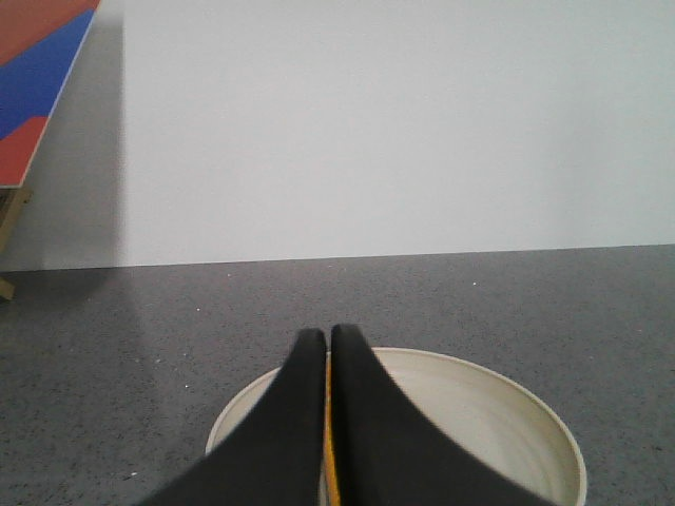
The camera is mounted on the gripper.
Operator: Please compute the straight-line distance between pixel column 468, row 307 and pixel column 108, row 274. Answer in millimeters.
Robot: 434mm
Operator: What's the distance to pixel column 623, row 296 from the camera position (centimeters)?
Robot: 53.2cm
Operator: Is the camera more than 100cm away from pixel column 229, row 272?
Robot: no
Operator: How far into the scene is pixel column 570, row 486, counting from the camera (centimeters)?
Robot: 25.6cm
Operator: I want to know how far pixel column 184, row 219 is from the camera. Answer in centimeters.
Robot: 68.3cm
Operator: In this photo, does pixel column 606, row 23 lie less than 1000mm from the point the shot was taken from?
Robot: yes
